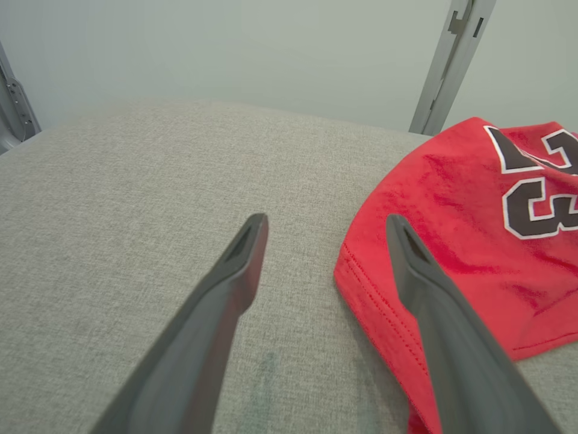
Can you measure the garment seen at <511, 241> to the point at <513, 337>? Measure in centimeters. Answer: 6.6
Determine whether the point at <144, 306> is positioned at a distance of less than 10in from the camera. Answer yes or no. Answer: yes
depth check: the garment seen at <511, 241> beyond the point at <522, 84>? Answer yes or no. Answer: no
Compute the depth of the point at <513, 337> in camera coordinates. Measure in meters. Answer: 0.159
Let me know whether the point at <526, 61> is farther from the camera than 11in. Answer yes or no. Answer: yes
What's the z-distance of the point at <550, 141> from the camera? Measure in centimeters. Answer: 19.6
